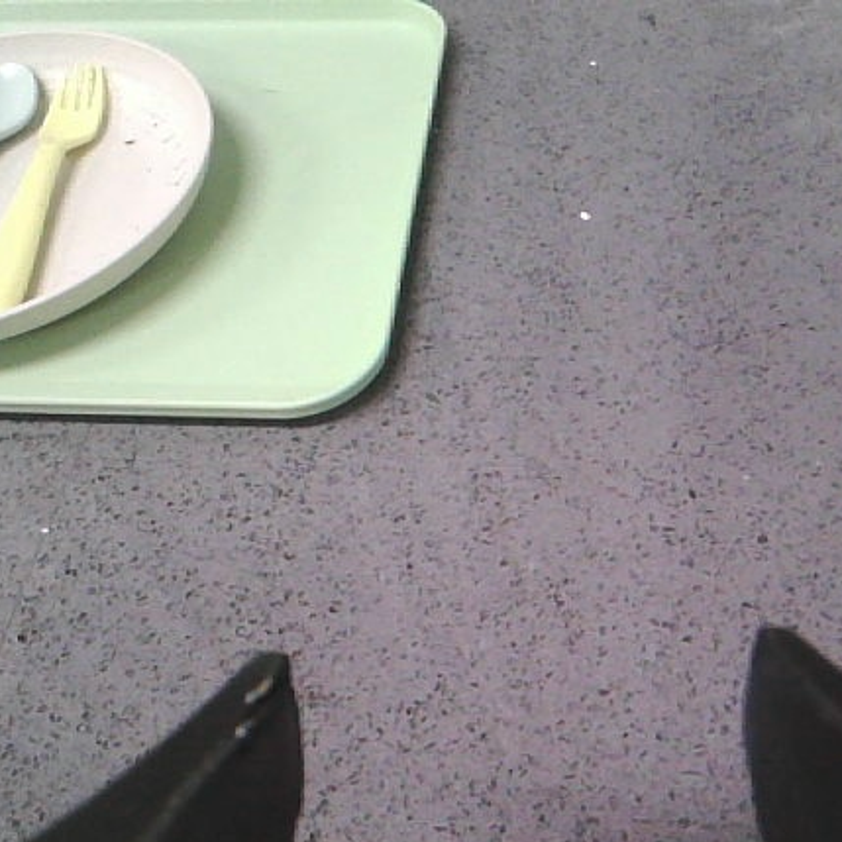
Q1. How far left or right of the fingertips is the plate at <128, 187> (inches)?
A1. 6.8 in to the left

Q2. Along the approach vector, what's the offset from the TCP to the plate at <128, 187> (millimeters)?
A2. 337 mm

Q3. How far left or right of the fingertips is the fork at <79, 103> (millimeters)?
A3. 206 mm to the left

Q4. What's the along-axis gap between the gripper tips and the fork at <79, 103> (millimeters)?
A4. 380 mm

